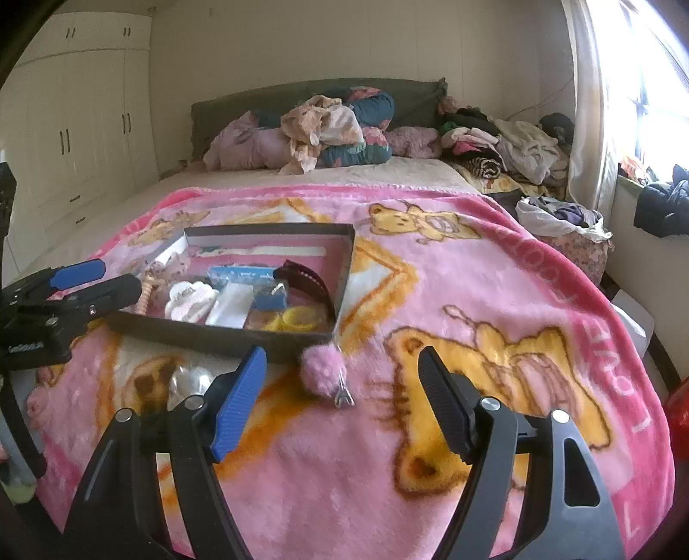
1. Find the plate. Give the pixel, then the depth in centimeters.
not found
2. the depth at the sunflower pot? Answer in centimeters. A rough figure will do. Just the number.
not in frame
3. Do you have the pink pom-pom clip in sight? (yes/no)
yes
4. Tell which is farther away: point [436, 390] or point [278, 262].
point [278, 262]
